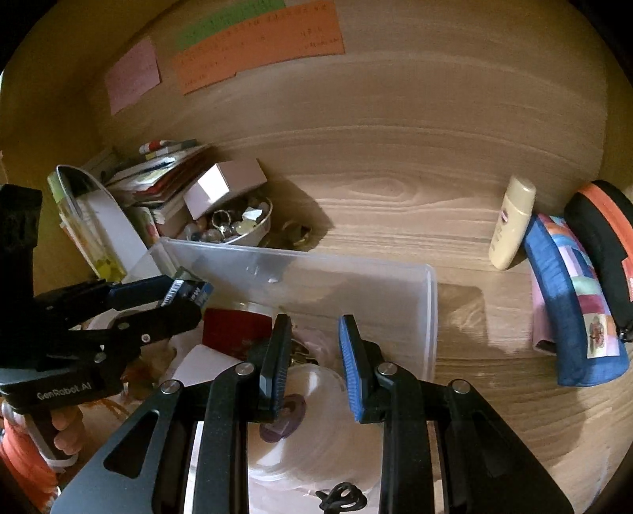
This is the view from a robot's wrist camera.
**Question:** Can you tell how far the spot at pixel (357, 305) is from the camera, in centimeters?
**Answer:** The depth is 19.3cm.

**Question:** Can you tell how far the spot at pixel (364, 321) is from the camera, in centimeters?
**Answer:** The depth is 20.3cm.

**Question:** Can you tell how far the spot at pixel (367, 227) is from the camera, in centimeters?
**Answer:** The depth is 29.4cm.

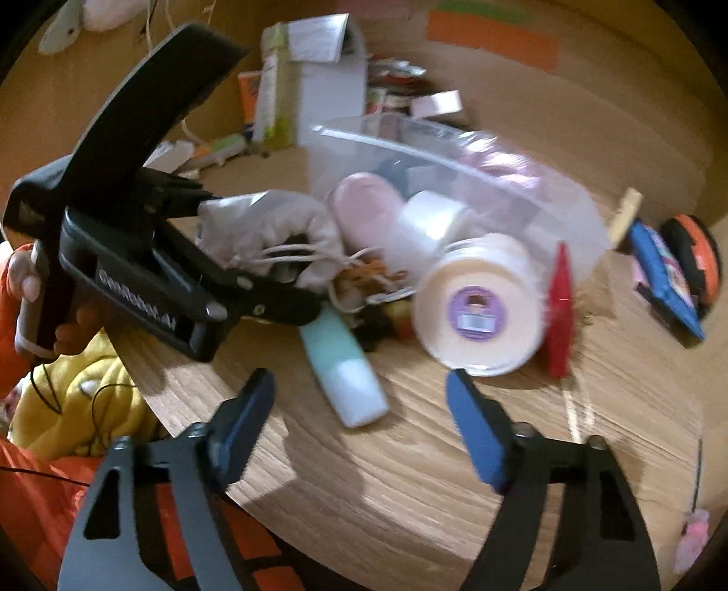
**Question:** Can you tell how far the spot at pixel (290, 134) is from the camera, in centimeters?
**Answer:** The depth is 39.1cm.

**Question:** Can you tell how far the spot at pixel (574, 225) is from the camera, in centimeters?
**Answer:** The depth is 14.0cm.

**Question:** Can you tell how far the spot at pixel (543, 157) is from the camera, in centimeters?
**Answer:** The depth is 32.3cm.

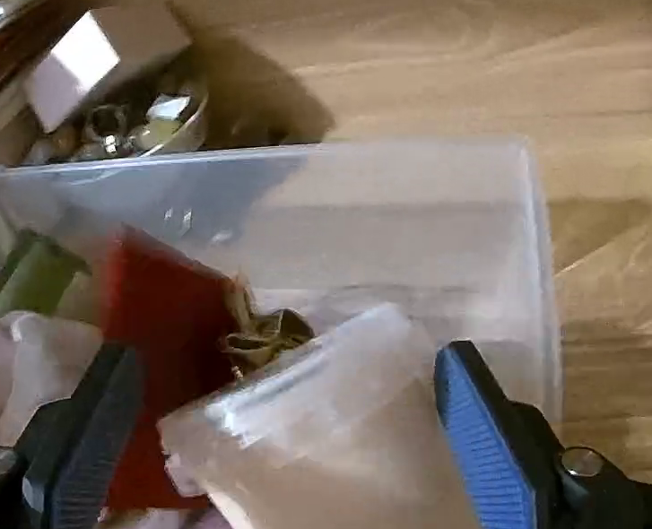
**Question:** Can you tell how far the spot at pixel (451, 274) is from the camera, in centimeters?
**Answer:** The depth is 22.8cm.

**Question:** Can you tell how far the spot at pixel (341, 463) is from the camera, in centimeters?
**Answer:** The depth is 10.9cm.

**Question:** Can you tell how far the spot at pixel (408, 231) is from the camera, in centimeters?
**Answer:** The depth is 21.5cm.

